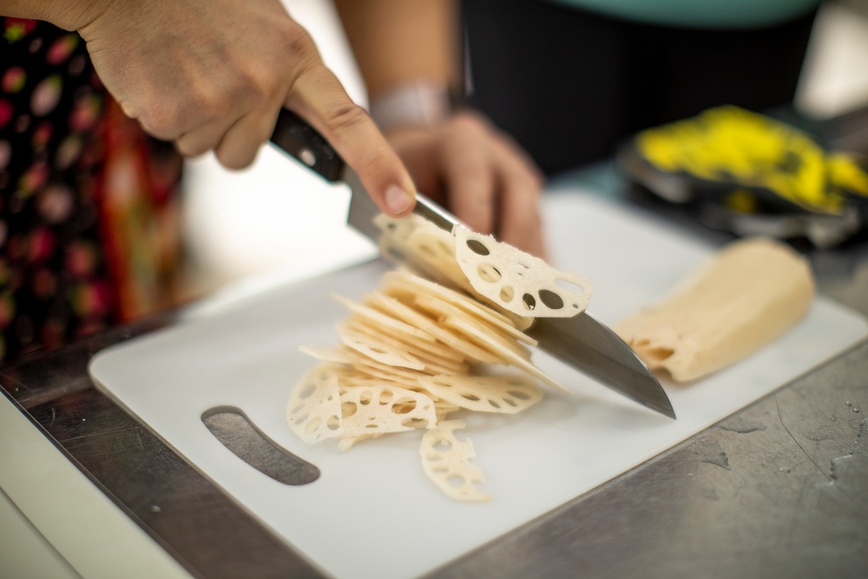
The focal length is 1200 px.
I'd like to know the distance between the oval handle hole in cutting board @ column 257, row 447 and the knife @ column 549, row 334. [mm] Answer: about 152 mm
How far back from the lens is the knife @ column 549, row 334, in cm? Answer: about 59.1 cm
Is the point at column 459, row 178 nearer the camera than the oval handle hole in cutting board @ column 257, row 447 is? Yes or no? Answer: no
